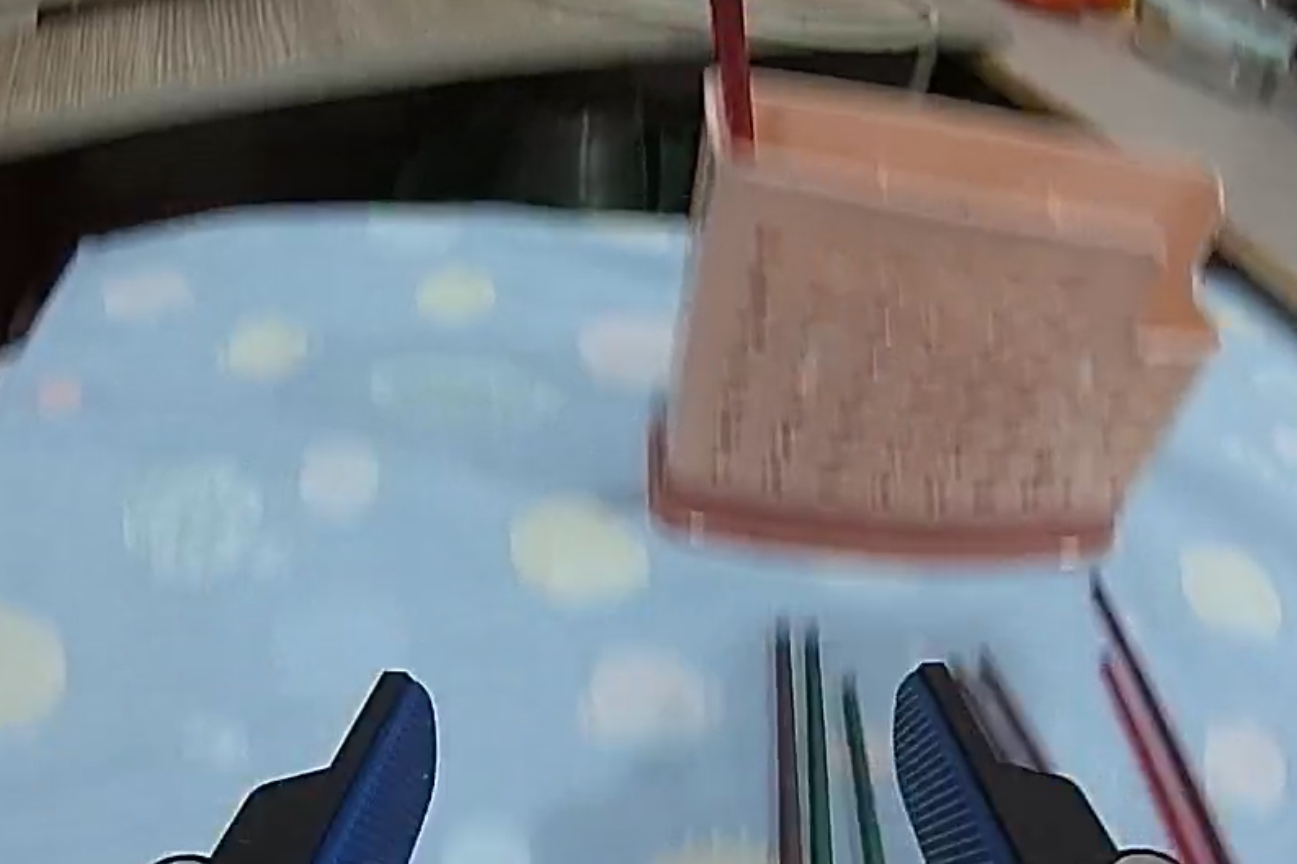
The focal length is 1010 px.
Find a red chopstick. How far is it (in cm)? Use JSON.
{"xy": [742, 131], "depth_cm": 26.2}
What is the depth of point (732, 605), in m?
0.331
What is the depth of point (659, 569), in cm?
33.9
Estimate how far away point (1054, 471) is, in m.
0.335
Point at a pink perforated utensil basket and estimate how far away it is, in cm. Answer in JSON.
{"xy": [943, 338], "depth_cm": 29.5}
